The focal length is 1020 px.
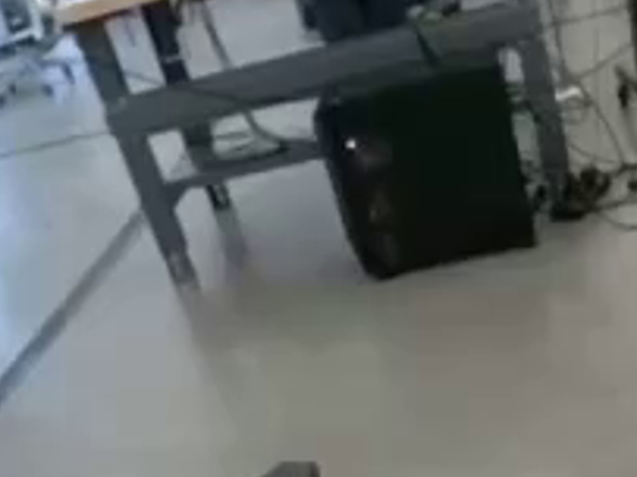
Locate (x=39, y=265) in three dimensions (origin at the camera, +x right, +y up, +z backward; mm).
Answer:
(-1001, -104, -3818)

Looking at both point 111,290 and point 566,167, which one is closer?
point 566,167

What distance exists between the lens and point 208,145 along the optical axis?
2.867m

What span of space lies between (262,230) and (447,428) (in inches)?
61.47

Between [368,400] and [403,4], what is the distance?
3.496 feet

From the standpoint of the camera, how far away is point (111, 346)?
2.975 m

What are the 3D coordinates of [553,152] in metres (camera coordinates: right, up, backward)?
(0.640, 0.232, -2.764)

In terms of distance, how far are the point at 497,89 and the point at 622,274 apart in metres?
0.557

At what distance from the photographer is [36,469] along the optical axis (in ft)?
7.960

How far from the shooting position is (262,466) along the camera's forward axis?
84.66 inches

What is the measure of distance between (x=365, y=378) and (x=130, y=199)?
212.5cm

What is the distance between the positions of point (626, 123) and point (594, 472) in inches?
69.58

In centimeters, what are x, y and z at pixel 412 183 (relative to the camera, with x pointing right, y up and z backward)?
(24.7, 13.8, -265.9)

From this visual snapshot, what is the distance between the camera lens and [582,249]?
8.841 feet

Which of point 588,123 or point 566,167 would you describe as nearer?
point 566,167

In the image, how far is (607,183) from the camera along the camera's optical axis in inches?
112.29

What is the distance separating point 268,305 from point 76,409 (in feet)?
1.966

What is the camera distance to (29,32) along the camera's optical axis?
585.1 centimetres

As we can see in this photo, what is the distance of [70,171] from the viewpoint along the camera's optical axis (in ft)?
15.850

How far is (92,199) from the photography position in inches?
172.82
